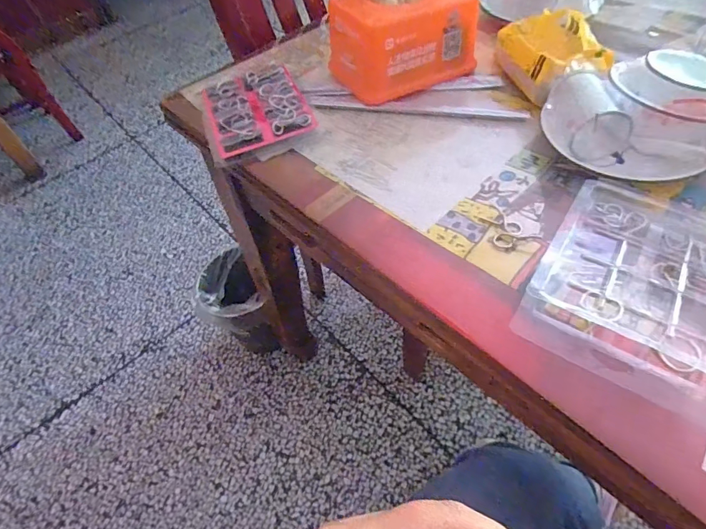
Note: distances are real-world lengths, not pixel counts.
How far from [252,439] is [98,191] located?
45.11 inches

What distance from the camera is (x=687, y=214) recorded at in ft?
1.213

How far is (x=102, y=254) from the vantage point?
1.394 meters

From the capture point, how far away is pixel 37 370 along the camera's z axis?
1.122 meters

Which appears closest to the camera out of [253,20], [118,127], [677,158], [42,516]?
[677,158]

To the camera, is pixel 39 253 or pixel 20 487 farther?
pixel 39 253

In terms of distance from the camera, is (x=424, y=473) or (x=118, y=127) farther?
(x=118, y=127)

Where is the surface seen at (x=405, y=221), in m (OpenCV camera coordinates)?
(0.049, -0.040, 0.398)

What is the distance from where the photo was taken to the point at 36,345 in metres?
1.167

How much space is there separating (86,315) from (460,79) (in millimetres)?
1209

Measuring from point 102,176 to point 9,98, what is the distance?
622mm

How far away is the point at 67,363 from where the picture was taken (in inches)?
44.71

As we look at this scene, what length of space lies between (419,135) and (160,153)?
1557mm

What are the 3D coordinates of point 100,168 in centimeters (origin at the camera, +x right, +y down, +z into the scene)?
(-100.9, -38.6, 171.3)

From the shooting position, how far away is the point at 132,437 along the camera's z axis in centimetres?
101.7

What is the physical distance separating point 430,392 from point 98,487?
78.2 centimetres

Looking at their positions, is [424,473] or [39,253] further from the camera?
[39,253]

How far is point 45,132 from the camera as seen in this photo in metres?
1.846

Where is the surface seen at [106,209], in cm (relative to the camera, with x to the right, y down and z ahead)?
(-89.1, -20.0, 154.6)

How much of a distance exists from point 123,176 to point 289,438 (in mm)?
1249

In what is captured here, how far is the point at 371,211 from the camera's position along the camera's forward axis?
40.8 centimetres

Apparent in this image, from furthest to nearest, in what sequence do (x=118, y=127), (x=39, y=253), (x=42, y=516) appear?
(x=118, y=127)
(x=39, y=253)
(x=42, y=516)

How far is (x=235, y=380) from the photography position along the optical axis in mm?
1093
